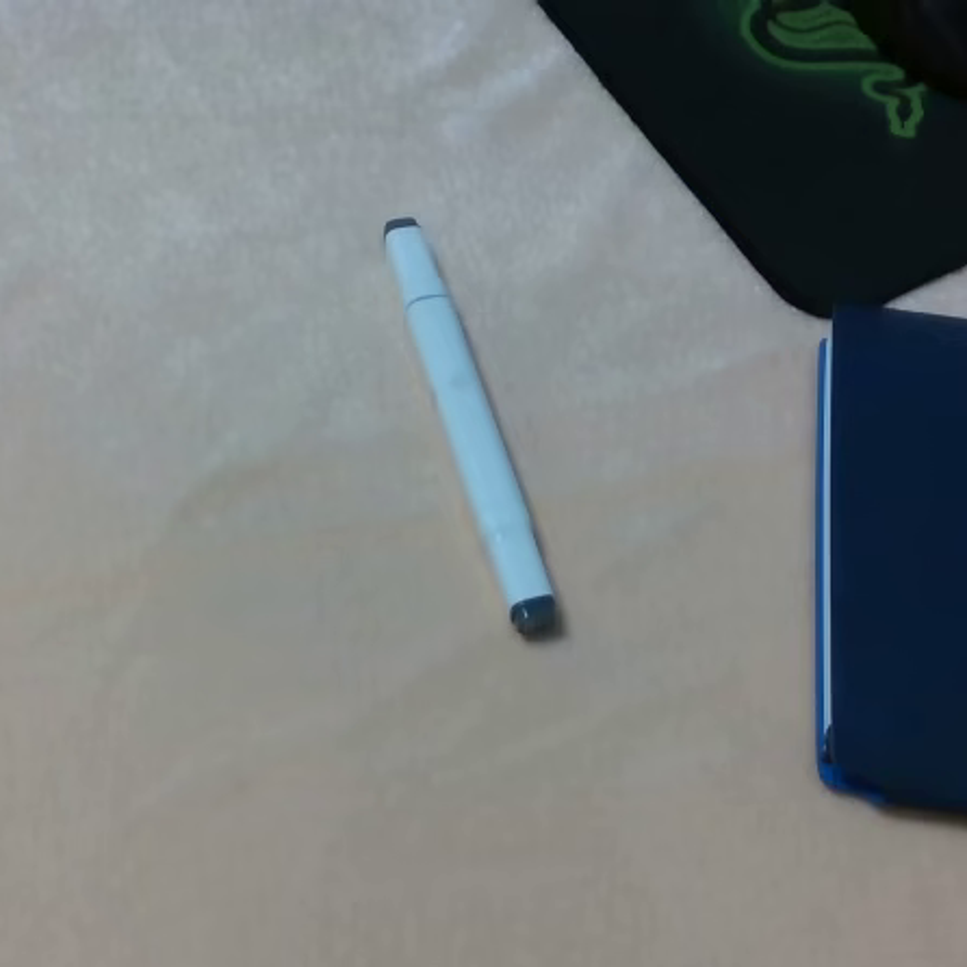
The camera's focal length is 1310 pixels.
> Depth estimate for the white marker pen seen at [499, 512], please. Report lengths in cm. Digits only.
38.9
